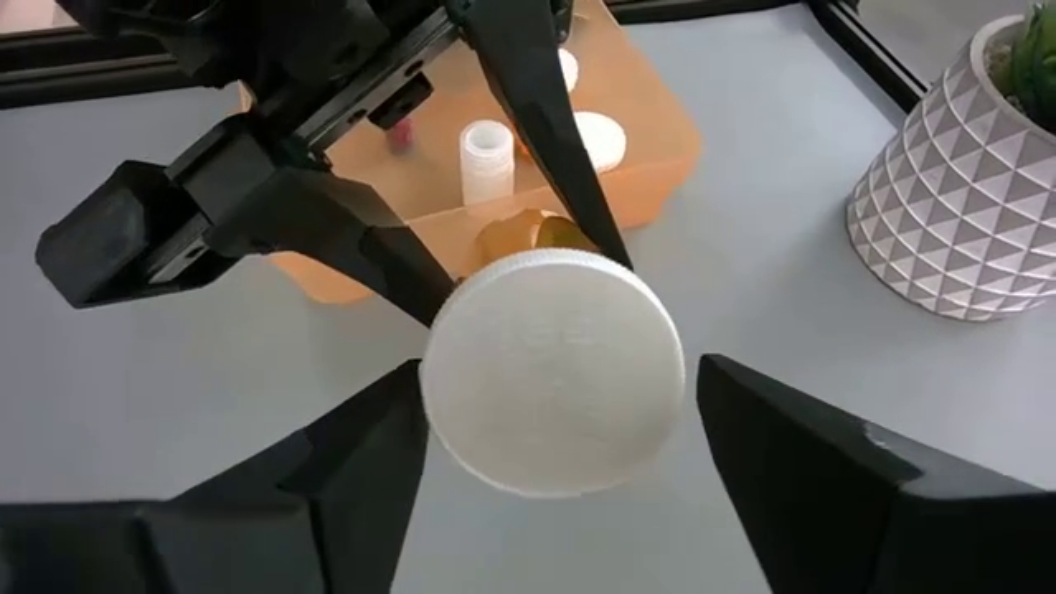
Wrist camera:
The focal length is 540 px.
the depth at the white round cap at <551, 372>?
9.0 centimeters
Would you mind estimating how wide the white round cap at <551, 372> is?
4.4 centimeters
